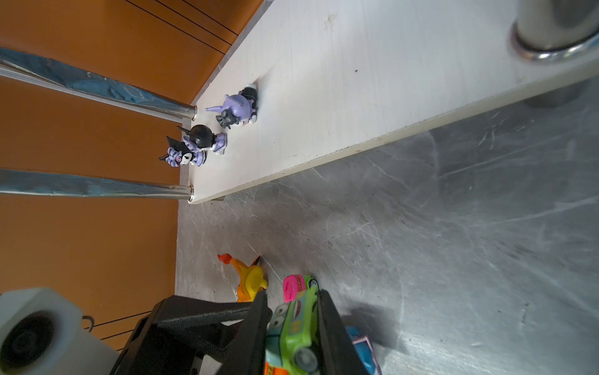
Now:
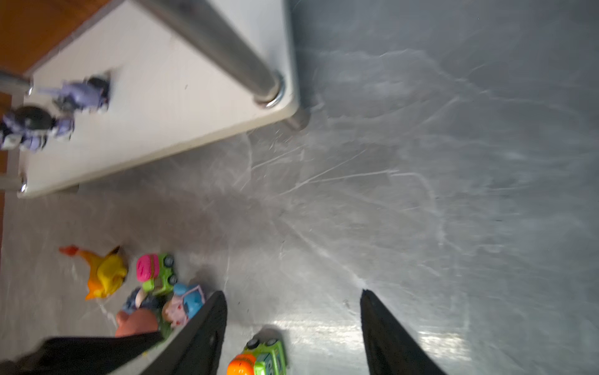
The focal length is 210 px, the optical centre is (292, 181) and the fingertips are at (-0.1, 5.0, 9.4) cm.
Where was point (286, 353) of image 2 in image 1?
out of view
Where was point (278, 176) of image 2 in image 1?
[504, 188]
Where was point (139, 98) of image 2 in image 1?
[290, 101]
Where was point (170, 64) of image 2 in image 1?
[330, 49]
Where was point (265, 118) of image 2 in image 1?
[547, 83]
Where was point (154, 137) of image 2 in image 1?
[313, 143]
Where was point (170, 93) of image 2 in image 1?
[331, 86]
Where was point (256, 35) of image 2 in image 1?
out of view
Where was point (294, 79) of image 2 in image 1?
out of view
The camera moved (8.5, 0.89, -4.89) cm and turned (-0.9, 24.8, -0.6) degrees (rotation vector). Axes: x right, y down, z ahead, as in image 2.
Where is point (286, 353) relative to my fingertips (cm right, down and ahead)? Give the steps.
Same point in image 1: out of view, so can't triangulate
Estimated depth ≈ 21.6 cm
Right of the camera ≈ -0.6 cm
Down from the camera ≈ 16.6 cm
From the fingertips = (right, down, depth) − fingertips = (-0.6, 16.6, 21.6) − (-0.1, 5.0, 9.4) = (-0.5, 11.6, 12.2) cm
Between the fingers? no
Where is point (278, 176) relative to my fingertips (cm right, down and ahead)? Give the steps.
Same point in image 1: (504, 188)
Lens distortion: small
Corrected for the turn = (504, 188) rotated by (0.9, -24.8, 0.6) degrees = (370, 185)
Shift in x = 370 − 278 = 92 px
Pixels from centre = 370 − 292 = 78 px
Depth = (focal length × move right − pixels from centre × move ahead) ÷ shift = (210 × 8.5 − 78 × (-4.89)) ÷ 92 = (1785 − (-381.42)) ÷ 92 = 2166.42 ÷ 92 = 23.5 cm
Right of the camera = (x − centre x) × depth ÷ focal length = (278 − 292) × 23.5 ÷ 210 = -1.6 cm
Down from the camera = (y − centre y) × depth ÷ focal length = (176 − 181) × 23.5 ÷ 210 = -0.6 cm
From the fingertips = (right, down, depth) − fingertips = (-1.6, -0.6, 23.5) − (-0.1, 5.0, 9.4) = (-1.5, -5.6, 14.1) cm
Between the fingers? no
